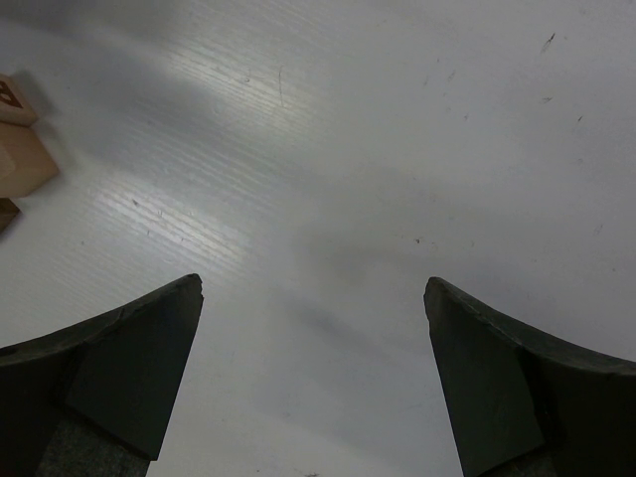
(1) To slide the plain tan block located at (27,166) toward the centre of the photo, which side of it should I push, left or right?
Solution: Left
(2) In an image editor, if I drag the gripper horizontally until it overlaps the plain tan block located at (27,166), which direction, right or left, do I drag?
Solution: Left
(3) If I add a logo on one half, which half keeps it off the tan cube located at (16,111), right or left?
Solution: Right
